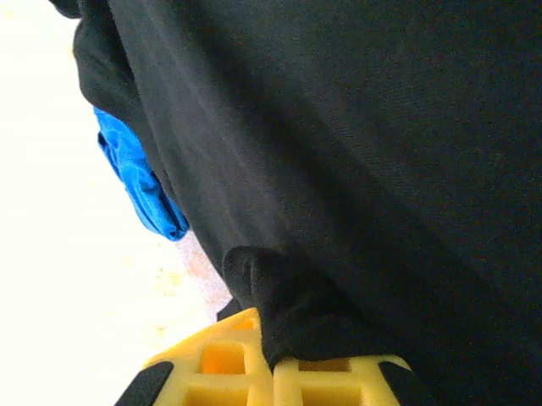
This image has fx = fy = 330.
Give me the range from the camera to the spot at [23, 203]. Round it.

The camera is 0.51 m from the spot at [23, 203].

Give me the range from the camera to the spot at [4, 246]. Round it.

The camera is 0.50 m from the spot at [4, 246].

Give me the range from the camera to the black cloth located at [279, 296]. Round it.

The camera is 0.08 m from the black cloth located at [279, 296].

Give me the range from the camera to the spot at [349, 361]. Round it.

The camera is 0.07 m from the spot at [349, 361].

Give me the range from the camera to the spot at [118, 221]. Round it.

The camera is 0.57 m from the spot at [118, 221].

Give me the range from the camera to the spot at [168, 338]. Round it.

The camera is 0.60 m from the spot at [168, 338].

